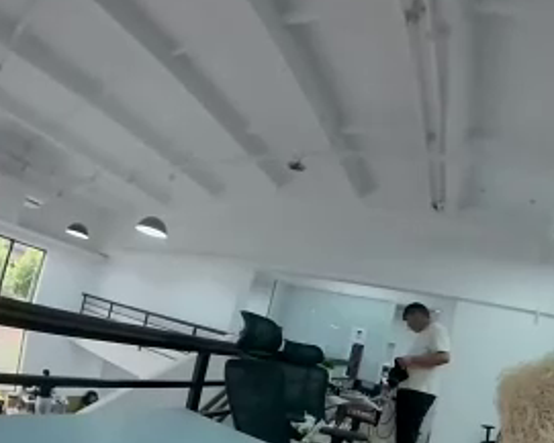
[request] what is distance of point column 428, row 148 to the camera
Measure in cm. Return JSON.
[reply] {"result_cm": 321.1}
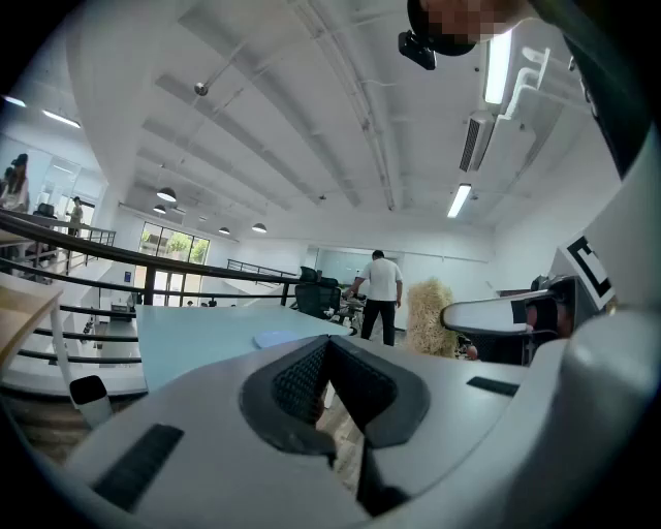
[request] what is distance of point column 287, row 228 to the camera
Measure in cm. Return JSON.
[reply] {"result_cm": 603.9}
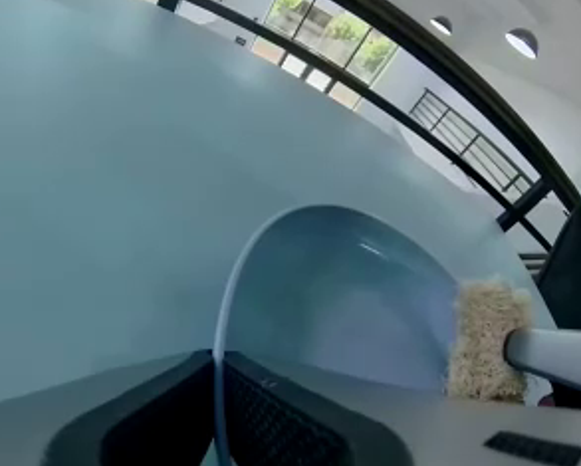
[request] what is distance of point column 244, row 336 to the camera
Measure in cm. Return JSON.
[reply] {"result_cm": 14.2}
